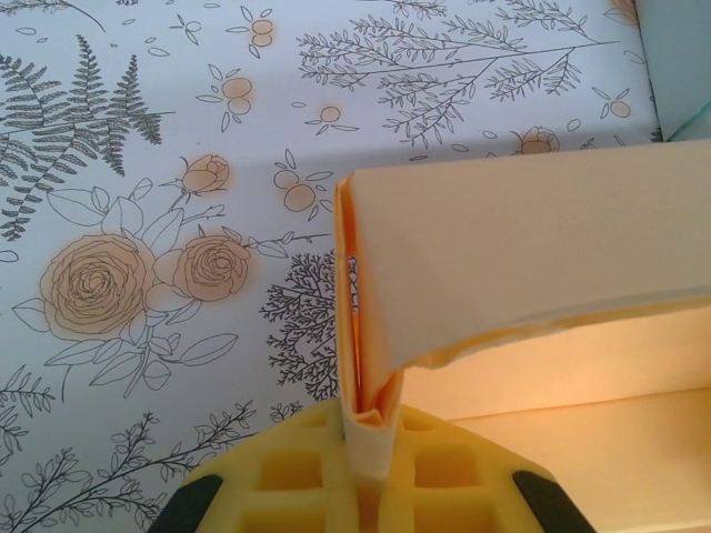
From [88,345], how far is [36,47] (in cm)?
14.1

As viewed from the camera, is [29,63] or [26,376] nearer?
[26,376]

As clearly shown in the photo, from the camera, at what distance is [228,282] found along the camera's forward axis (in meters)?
0.159

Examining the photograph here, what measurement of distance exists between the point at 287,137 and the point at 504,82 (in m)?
0.103

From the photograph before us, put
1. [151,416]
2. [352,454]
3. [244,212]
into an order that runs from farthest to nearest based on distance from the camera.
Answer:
[244,212] > [151,416] > [352,454]

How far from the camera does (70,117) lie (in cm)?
17.9

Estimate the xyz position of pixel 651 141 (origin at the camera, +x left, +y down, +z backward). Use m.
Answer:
(-0.130, -0.056, -0.191)

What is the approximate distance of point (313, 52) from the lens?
0.649ft

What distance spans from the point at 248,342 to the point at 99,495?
0.211 ft

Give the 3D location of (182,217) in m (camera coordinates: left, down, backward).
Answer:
(0.068, -0.019, -0.167)

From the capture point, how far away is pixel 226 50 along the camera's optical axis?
195mm

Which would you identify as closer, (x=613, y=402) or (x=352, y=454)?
(x=352, y=454)

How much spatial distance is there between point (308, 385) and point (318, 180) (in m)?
0.080

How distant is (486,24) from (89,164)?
19.1cm

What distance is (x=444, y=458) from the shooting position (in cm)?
7.0

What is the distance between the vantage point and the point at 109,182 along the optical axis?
17.0cm

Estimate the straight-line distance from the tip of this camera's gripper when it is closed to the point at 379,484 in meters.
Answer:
0.033

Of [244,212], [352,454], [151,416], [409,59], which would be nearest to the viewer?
[352,454]

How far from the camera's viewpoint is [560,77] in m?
0.201

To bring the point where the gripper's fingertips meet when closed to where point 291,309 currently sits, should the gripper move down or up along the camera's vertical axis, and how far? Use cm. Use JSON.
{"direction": "up", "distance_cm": 1.9}

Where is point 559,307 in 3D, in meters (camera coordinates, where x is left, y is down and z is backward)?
(-0.029, 0.006, -0.063)

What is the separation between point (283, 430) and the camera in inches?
3.04

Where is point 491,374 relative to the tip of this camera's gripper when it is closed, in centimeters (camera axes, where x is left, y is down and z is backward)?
(-3.9, -0.2, -3.8)

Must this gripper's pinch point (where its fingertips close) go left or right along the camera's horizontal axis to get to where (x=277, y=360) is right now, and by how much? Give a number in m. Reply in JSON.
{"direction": "left", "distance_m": 0.030}

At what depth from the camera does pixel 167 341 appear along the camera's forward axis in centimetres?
15.1

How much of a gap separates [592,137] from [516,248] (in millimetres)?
153
